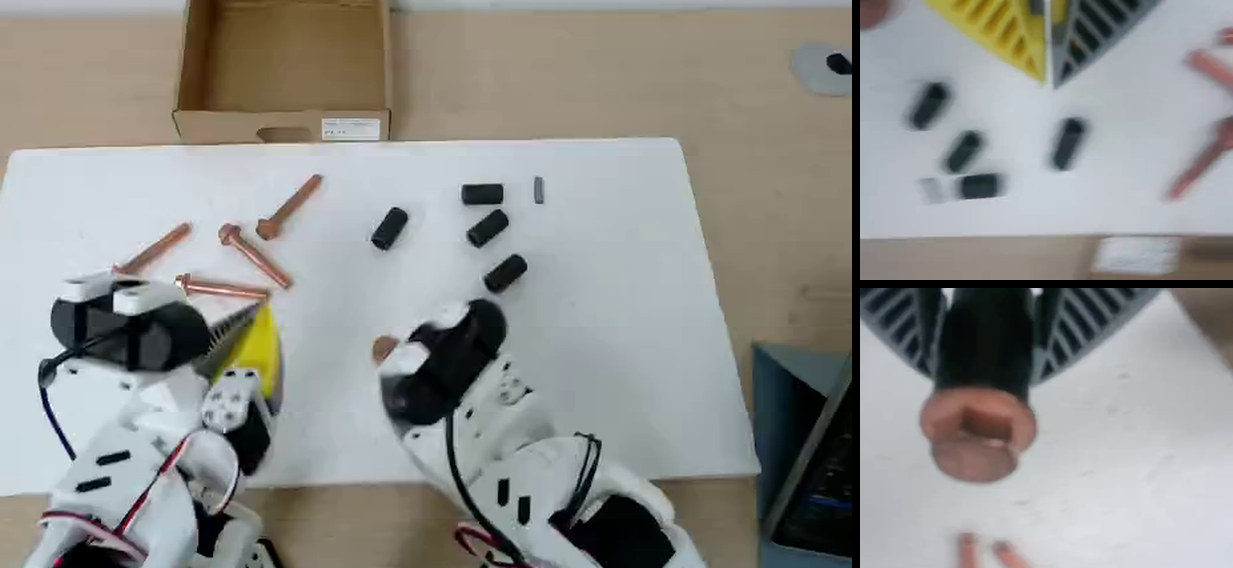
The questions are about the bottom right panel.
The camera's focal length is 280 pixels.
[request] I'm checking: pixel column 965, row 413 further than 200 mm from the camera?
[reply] no
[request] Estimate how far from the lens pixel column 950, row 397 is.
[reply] 97 mm
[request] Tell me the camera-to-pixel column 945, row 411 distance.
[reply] 99 mm
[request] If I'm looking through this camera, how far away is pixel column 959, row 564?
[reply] 225 mm
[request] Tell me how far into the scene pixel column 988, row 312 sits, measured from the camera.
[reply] 113 mm
